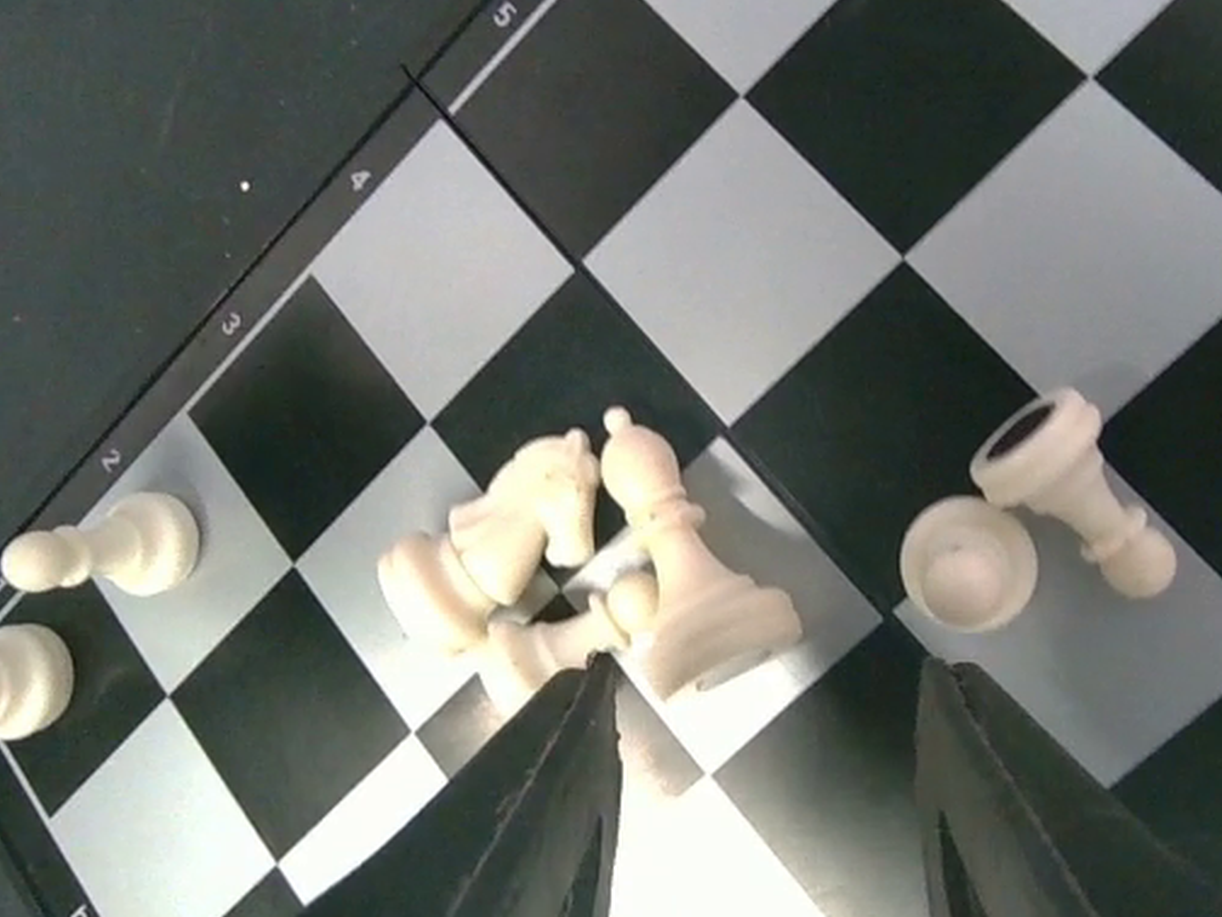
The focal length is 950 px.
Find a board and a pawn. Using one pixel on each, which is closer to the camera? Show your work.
Board: at (886, 120), depth: about 12.3 cm
Pawn: at (25, 673), depth: about 14.8 cm
Comparison: 12.3 < 14.8
Answer: board
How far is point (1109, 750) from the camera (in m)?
0.111
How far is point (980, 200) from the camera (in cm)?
11.9
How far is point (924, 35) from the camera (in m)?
0.122
